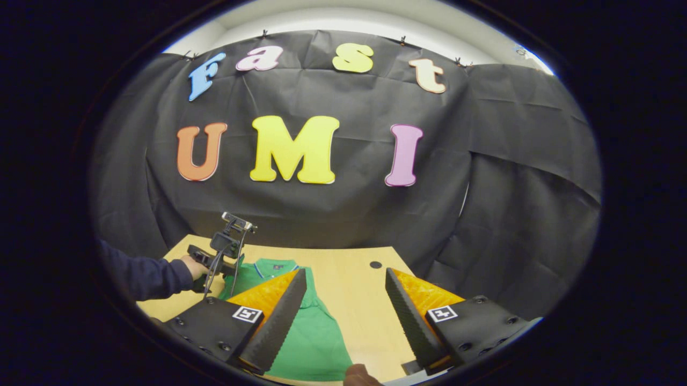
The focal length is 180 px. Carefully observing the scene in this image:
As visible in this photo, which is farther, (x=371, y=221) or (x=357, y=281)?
(x=371, y=221)

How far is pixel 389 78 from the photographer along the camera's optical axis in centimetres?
61.2

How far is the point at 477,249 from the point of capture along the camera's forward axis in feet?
2.211

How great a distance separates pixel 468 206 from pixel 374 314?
779mm

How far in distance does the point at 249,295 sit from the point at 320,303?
450 mm

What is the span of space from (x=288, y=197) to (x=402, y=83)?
2.646ft

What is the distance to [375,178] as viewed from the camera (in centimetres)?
70.6

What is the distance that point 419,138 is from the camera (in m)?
0.686

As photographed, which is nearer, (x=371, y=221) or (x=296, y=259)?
(x=296, y=259)

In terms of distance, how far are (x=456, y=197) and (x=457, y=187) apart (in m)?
0.064

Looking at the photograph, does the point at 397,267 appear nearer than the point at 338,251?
Yes

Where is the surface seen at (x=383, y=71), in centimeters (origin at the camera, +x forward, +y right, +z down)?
(59.8, 18.8, -68.4)

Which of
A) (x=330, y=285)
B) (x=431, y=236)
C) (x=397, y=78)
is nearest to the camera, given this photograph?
(x=330, y=285)

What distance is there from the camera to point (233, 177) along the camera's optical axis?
0.613 meters

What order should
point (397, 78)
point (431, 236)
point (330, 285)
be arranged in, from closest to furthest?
point (330, 285), point (397, 78), point (431, 236)

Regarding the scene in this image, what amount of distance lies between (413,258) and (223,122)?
1.249 meters

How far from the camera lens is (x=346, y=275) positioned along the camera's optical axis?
1.980 feet

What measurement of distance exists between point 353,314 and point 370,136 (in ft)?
2.391

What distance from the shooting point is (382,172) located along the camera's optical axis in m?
0.703

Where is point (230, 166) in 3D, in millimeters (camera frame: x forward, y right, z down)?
(600, -474, -145)

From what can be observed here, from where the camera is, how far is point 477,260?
65.4 cm

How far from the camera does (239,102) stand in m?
0.530

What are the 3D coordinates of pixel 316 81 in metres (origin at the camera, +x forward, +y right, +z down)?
(0.573, -0.118, -0.565)
